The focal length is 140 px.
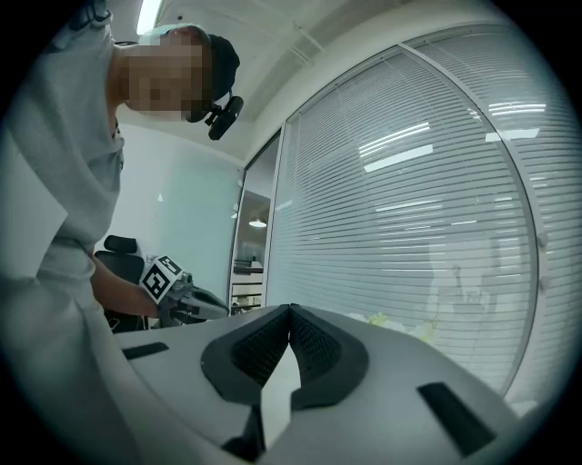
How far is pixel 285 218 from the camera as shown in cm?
78.5

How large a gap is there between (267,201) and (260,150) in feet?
3.465

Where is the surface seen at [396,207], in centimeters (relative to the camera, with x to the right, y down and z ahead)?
(32.3, -7.9, 36.2)

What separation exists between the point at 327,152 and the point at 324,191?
8.75 inches

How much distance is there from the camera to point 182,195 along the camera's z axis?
1237 mm

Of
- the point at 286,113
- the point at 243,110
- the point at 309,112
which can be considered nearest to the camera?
the point at 309,112

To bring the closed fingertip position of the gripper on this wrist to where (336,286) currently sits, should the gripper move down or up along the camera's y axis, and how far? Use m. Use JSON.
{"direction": "down", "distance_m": 0.147}

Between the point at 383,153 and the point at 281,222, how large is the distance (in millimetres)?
604

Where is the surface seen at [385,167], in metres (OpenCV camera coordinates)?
(0.327, -0.229, 0.400)

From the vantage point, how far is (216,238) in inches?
57.07

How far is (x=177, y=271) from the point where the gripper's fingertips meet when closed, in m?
0.283

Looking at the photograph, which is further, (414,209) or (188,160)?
(188,160)

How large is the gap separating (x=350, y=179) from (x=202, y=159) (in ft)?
5.749

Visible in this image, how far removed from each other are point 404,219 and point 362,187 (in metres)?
0.191

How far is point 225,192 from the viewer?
5.092 feet

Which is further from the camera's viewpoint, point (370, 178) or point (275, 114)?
point (275, 114)

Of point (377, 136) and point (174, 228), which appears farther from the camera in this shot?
point (174, 228)

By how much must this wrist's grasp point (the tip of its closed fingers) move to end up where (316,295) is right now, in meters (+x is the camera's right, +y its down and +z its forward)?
(0.107, 0.208, 0.427)

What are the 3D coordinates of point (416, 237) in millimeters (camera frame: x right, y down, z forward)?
(348, 13, 306)

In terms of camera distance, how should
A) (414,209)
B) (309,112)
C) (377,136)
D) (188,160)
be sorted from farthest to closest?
(188,160) → (309,112) → (377,136) → (414,209)

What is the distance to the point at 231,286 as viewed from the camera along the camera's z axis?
1.483 m

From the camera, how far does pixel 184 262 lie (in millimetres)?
1194

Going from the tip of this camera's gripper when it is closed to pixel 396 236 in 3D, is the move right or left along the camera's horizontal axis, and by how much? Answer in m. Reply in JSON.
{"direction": "right", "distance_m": 0.318}

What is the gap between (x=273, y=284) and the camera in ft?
2.472

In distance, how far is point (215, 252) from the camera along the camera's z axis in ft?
4.681

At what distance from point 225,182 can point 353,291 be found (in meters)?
1.760

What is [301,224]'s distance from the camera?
26.61 inches
